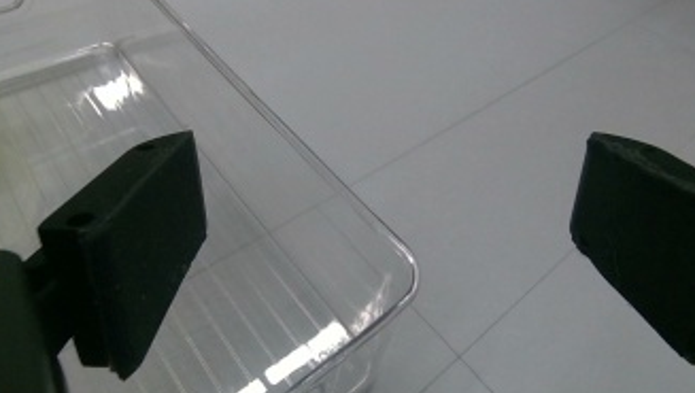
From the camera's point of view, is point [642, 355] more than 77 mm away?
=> yes
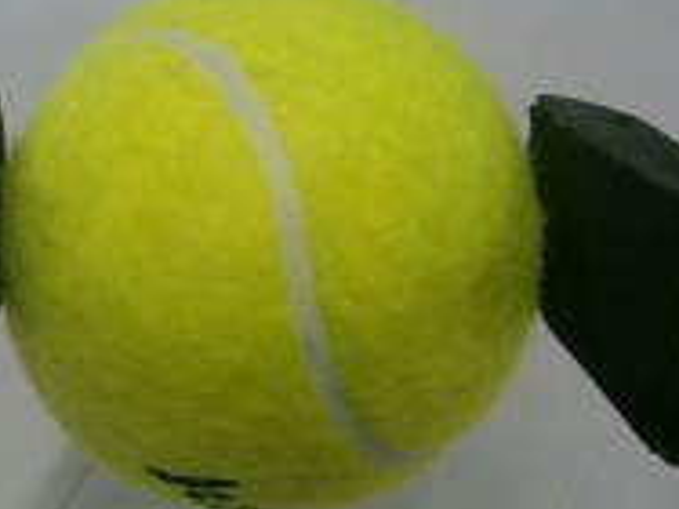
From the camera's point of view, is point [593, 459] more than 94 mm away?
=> yes
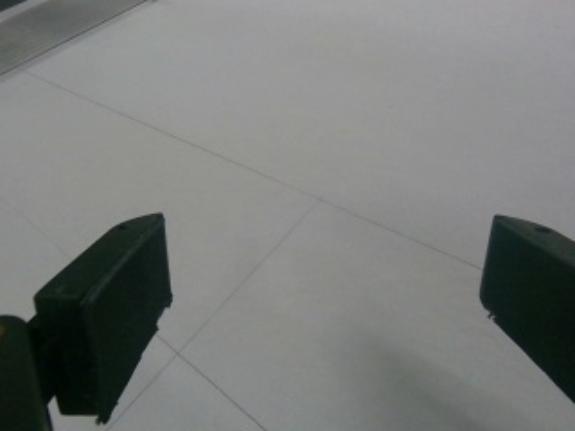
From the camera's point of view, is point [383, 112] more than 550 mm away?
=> no
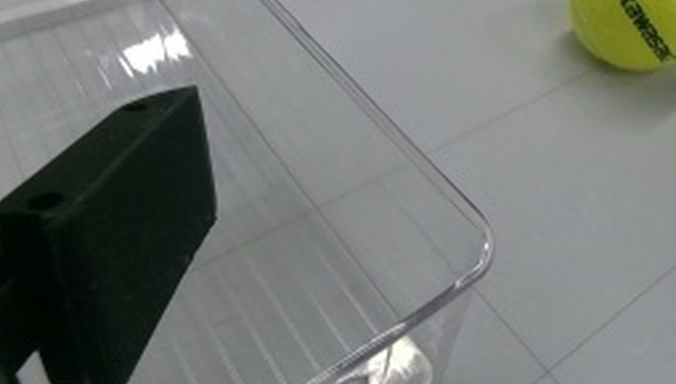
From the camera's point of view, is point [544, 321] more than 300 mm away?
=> no
